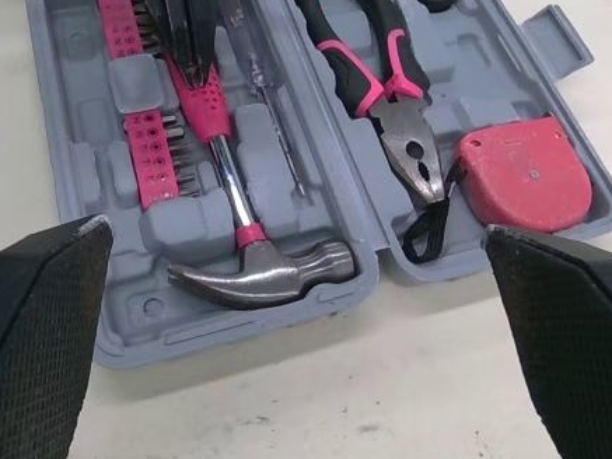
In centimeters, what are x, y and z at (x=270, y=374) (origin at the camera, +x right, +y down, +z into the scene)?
(-1.5, 5.9, 22.8)

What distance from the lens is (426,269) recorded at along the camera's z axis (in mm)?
235

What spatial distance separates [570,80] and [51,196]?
289 millimetres

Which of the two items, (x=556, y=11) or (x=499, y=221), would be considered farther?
(x=556, y=11)

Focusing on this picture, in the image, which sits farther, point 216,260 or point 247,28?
point 247,28

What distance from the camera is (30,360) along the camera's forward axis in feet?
0.21

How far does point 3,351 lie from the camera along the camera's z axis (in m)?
0.06

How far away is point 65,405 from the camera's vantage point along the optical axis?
0.08 metres

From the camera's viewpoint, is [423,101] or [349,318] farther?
[423,101]

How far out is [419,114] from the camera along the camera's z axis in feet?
0.87

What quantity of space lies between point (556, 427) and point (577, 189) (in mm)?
204

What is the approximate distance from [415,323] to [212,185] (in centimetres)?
10.8

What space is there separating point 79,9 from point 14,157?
0.09m

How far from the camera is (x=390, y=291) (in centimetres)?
25.0

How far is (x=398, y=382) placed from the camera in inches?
9.32

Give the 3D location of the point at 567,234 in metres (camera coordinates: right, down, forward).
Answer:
(0.115, 0.002, 0.252)

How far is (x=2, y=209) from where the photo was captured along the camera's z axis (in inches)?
9.05
